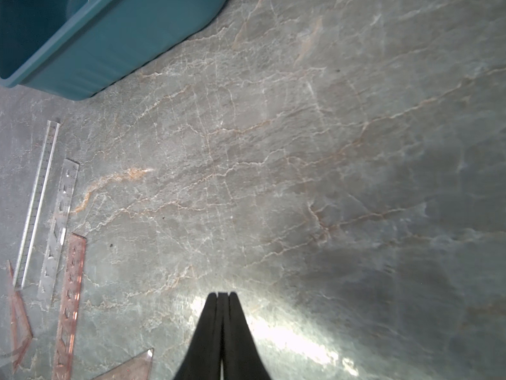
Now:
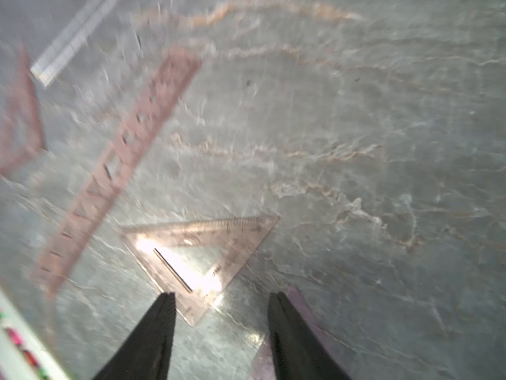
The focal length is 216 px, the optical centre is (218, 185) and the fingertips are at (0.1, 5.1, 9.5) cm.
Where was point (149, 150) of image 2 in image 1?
[78, 318]
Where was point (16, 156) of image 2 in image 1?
[22, 347]
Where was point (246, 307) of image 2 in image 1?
out of view
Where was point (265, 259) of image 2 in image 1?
out of view
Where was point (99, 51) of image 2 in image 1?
[41, 253]
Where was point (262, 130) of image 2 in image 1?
[127, 280]
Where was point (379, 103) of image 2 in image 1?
[180, 231]
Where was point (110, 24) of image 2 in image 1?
[41, 231]
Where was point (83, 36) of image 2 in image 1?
[31, 245]
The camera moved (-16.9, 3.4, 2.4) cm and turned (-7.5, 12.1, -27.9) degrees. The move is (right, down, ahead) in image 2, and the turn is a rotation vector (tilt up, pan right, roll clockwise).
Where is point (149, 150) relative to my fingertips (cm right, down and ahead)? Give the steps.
Same point in image 1: (78, 318)
Lens distortion: small
Corrected for the turn = (78, 318) rotated by (7.5, -12.1, 27.9) degrees = (-37, 203)
Shift in x = -37 − 149 = -186 px
Pixels from centre = -37 − 218 = -255 px
Depth = (focal length × move right − pixels from centre × move ahead) / shift = (216 × (-16.9) − (-255) × 2.4) / (-186) = (-3650.4 − (-612)) / (-186) = -3038.4 / (-186) = 16.3 cm
Right of the camera ≈ -5.2 cm
Down from the camera ≈ -2.4 cm
Offset = (right, down, depth) − fingertips = (-5.2, -2.4, 16.3) − (0.1, 5.1, 9.5) = (-5.3, -7.5, 6.8) cm
Would the fingertips close on that exact spot? no
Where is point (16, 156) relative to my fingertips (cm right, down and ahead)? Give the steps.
Same point in image 1: (22, 347)
Lens distortion: small
Corrected for the turn = (22, 347) rotated by (7.5, -12.1, 27.9) degrees = (-129, 205)
Shift in x = -129 − 16 = -145 px
Pixels from centre = -129 − 218 = -347 px
Depth = (focal length × move right − pixels from centre × move ahead) / shift = (216 × (-16.9) − (-347) × 2.4) / (-145) = (-3650.4 − (-832.8)) / (-145) = -2817.6 / (-145) = 19.4 cm
Right of the camera ≈ -18.2 cm
Down from the camera ≈ -2.4 cm
Offset = (right, down, depth) − fingertips = (-18.2, -2.4, 19.4) − (0.1, 5.1, 9.5) = (-18.3, -7.5, 9.9) cm
Would the fingertips close on that exact spot? no
